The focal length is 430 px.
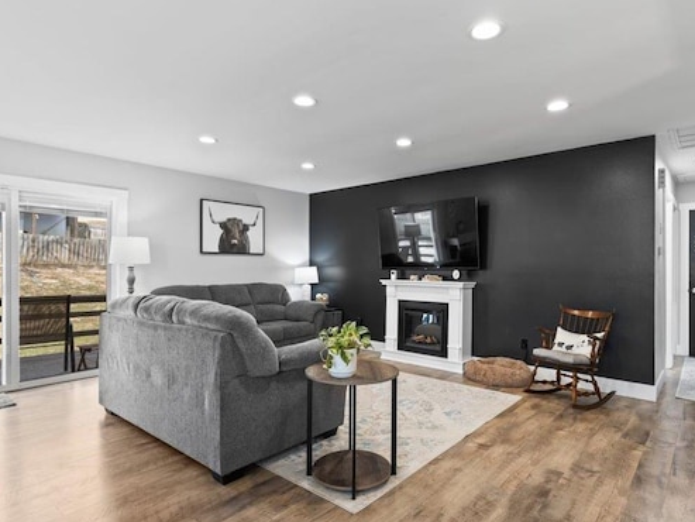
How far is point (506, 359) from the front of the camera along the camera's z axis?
480 centimetres

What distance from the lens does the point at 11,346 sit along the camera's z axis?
4516 mm

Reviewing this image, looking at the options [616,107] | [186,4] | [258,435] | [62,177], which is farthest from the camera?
[62,177]

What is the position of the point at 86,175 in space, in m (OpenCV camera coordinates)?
(-2.88, -0.95, 4.98)

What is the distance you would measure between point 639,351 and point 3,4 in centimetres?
522

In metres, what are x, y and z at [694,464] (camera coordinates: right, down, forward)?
(2.19, 1.28, 2.59)

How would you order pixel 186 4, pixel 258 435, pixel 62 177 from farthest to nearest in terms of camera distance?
pixel 62 177
pixel 258 435
pixel 186 4

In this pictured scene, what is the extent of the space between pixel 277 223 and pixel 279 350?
443 centimetres

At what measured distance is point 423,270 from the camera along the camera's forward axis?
18.8ft

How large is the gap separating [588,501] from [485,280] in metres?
3.16

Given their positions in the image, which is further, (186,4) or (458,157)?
(458,157)

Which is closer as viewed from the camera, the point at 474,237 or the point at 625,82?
the point at 625,82

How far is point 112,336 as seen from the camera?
138 inches

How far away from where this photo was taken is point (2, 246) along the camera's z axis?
14.8 feet

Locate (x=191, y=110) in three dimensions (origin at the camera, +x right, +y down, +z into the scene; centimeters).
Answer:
(-125, -121, 357)

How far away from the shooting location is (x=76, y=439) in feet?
10.3

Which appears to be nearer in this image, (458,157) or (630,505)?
(630,505)

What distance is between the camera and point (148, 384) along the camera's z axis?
303 centimetres

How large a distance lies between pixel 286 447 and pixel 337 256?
174 inches

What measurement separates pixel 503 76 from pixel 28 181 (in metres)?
4.63

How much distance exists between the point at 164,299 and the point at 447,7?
8.21ft

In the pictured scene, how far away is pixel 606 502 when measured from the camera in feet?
7.17

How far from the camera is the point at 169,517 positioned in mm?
2149
